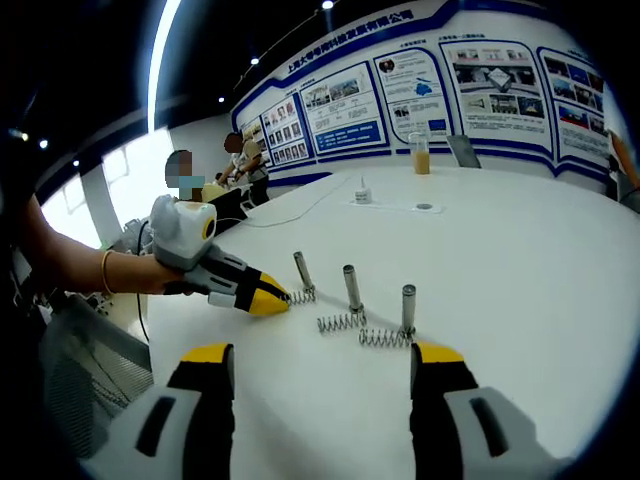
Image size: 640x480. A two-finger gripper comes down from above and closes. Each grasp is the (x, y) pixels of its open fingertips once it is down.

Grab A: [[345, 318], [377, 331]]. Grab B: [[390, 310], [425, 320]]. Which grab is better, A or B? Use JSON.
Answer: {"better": "B", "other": "misses"}

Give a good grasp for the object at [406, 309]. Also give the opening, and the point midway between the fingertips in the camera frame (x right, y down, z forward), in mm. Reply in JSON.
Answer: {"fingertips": [[399, 327], [418, 302]], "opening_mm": 34, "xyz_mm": [76, 60, 170]}

